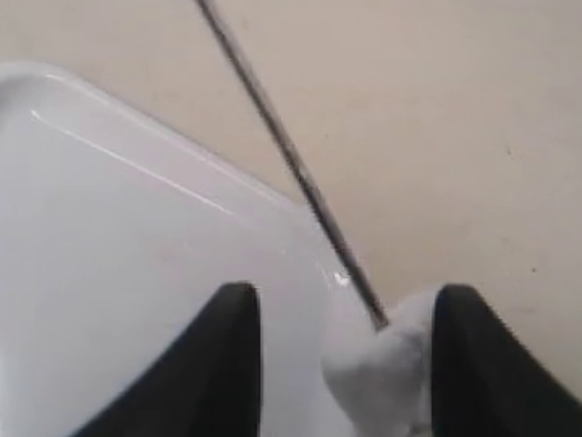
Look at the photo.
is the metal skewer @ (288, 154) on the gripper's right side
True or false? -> false
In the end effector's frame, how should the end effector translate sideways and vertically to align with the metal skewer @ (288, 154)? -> left by 27 millimeters; down by 74 millimeters
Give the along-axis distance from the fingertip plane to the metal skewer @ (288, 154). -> 252 millimeters
